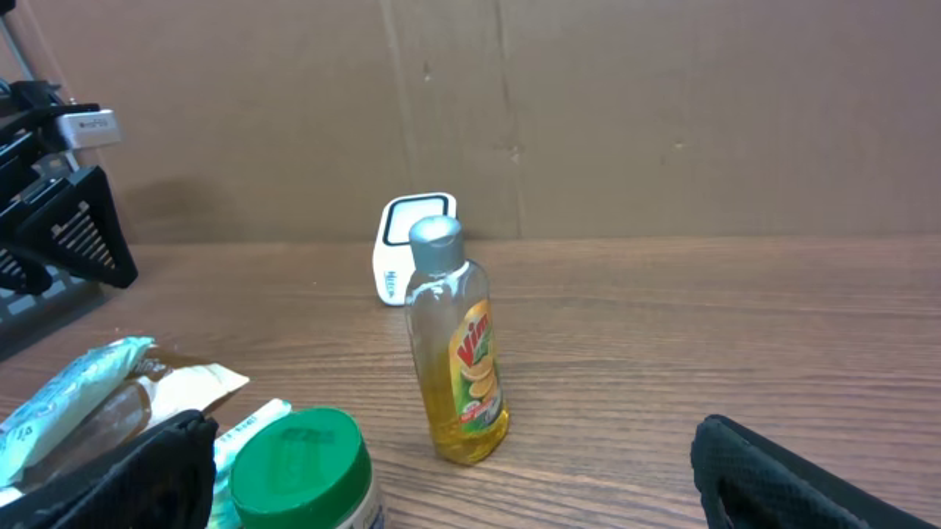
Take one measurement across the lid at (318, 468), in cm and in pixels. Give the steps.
Real span ≈ 6.7 cm
Edges: (233, 468), (371, 468)
Span in pixels = 371 - 233 = 138 px
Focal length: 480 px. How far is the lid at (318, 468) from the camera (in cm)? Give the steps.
Distance from the camera = focal length × real span / span in pixels = 480 × 6.7 / 138 = 23.3 cm
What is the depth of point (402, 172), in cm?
66.9
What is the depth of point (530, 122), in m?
0.582
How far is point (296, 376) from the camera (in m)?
0.437
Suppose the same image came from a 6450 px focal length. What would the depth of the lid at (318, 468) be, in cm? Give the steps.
Distance from the camera = focal length × real span / span in pixels = 6450 × 6.7 / 138 = 313.2 cm
